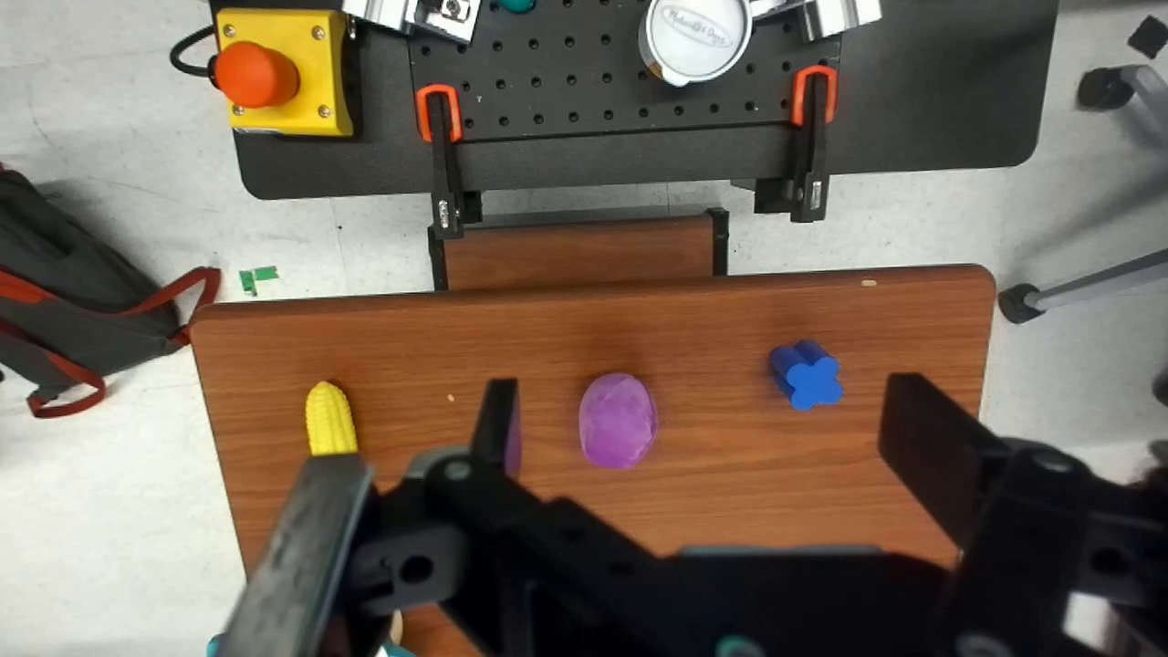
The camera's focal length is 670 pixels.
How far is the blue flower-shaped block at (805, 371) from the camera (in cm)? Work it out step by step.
Physical size ≈ 4.8 cm
Endpoints: (799, 342), (813, 407)
Apparent size = √((813 - 799)² + (407 - 342)²) = 66 px
Distance = focal length × physical size / apparent size = 670 × 4.8 / 66 = 48.7 cm
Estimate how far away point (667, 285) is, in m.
0.489
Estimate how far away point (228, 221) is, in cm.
118.0
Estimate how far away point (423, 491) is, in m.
0.111
